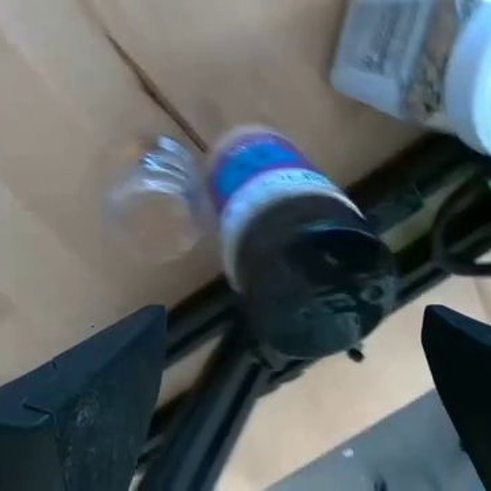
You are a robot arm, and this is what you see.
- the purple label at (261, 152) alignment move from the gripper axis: 9 mm to the left and 31 mm up
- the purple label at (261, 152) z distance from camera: 169 mm
